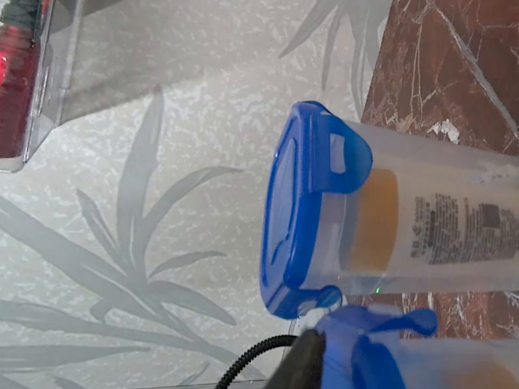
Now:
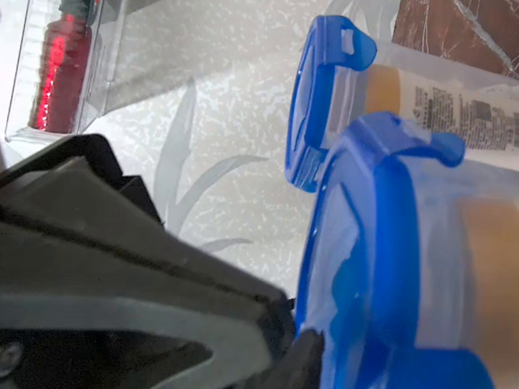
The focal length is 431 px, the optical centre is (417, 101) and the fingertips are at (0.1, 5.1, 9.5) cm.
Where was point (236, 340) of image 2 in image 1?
out of view
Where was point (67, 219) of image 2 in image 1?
out of view
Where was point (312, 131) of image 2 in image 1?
[293, 270]
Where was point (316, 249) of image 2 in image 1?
out of view
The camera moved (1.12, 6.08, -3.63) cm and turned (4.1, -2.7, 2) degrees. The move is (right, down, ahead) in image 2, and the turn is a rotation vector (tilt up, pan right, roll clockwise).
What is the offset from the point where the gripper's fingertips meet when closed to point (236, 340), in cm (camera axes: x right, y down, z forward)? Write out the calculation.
In image 1: out of view, so can't triangulate
Estimated depth: about 10.3 cm
Right of the camera: about -4.3 cm
Down from the camera: about 5.3 cm
Offset = (right, down, depth) - fingertips = (-4.3, 5.3, 10.3) - (0.1, 5.1, 9.5) = (-4.4, 0.2, 0.8) cm
Between the fingers? maybe
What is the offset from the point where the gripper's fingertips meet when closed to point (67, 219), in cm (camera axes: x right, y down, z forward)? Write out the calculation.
In image 1: out of view, so can't triangulate
Estimated depth: about 11.4 cm
Right of the camera: about -9.3 cm
Down from the camera: about 2.9 cm
Offset = (right, down, depth) - fingertips = (-9.3, 2.9, 11.4) - (0.1, 5.1, 9.5) = (-9.4, -2.2, 1.9) cm
Between the fingers? no
